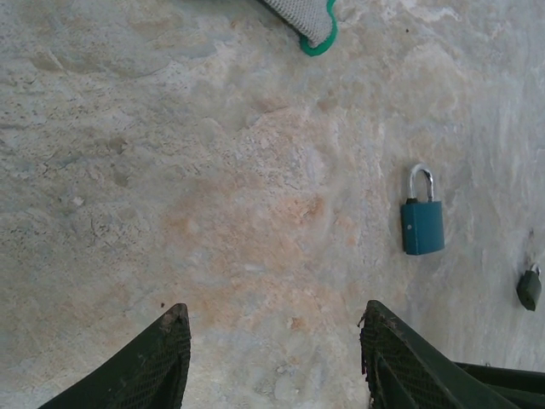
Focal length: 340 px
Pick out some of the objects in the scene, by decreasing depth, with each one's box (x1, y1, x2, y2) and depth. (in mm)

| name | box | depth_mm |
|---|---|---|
| small black padlock | [517, 264, 542, 311] | 339 |
| teal padlock | [401, 163, 445, 255] | 222 |

